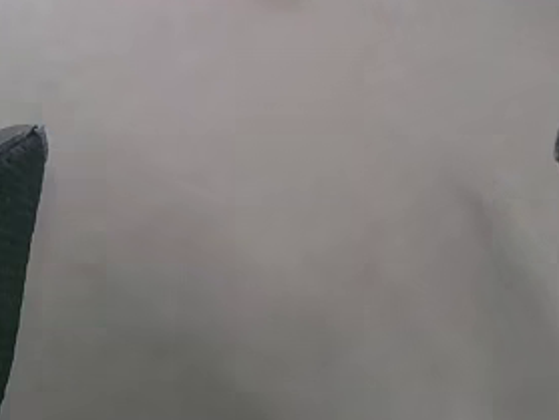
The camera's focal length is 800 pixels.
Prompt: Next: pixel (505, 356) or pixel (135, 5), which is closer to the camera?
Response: pixel (505, 356)

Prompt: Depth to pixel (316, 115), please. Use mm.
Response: 127

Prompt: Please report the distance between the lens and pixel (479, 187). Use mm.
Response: 122

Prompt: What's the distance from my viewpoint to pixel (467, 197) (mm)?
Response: 120

